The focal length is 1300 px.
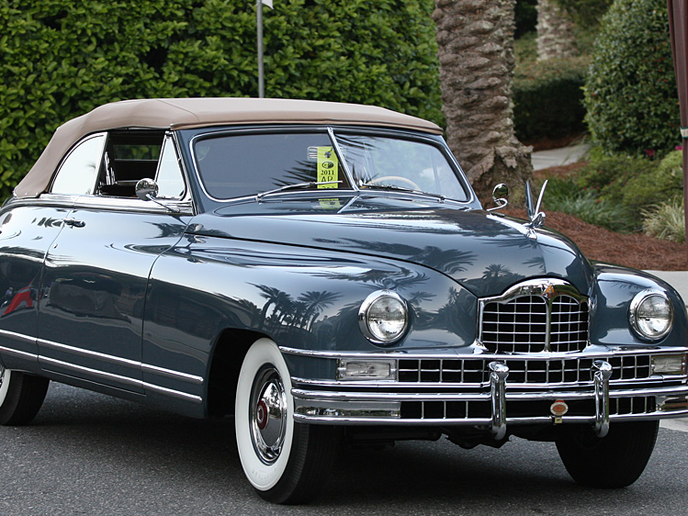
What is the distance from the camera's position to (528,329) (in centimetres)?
543

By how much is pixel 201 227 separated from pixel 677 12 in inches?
240

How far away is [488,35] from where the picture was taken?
14392 millimetres

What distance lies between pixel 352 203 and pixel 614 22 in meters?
15.8

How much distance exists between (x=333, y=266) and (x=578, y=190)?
13.5m

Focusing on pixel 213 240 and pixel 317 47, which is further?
pixel 317 47

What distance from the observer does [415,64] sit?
1733cm

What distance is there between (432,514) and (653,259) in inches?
367

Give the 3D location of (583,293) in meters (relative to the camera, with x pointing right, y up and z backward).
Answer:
(1.03, -0.15, -5.58)

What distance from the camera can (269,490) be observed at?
5.58 m

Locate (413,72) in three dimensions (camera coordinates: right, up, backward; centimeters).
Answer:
(93, 248, -1737)

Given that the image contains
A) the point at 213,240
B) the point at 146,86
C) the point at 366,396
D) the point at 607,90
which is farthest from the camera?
the point at 607,90

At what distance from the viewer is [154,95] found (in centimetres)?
1587

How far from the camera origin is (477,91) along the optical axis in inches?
571

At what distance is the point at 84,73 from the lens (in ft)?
52.2

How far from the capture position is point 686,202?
36.0 feet

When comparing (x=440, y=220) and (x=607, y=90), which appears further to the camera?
(x=607, y=90)

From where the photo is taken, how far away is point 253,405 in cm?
572

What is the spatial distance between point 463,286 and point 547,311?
0.39m

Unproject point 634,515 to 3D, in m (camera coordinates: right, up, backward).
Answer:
(1.24, -1.10, -5.52)

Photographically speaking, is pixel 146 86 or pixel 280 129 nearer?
pixel 280 129

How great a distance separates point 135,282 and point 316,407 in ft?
4.88

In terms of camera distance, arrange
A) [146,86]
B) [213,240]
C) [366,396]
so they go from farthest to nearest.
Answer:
1. [146,86]
2. [213,240]
3. [366,396]
